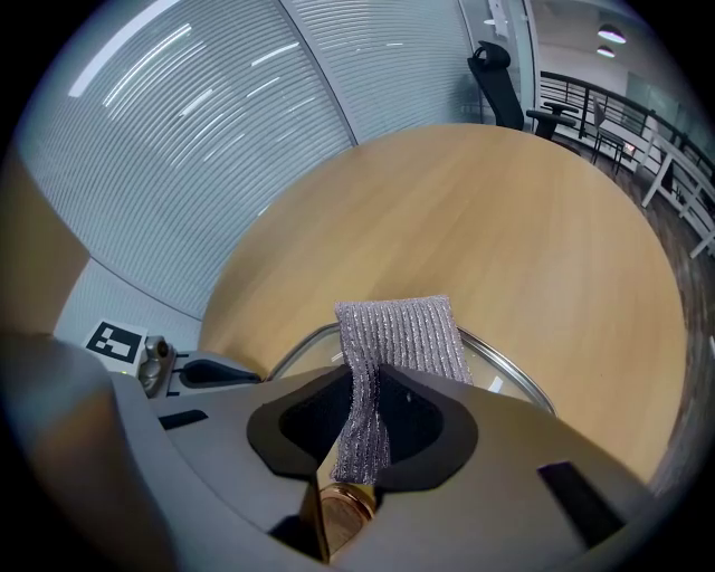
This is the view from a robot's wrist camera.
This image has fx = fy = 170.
- real distance point 473,149 to the grey ribbed cloth @ 399,334: 16.3 inches
- point 457,393 camera depth: 2.5 inches
- dist point 354,213 to point 342,378: 10.3 inches
- estimated 3D distance, point 211,311 to point 418,425: 19.7 inches
- point 211,311 compared to point 511,199, nearer: point 511,199
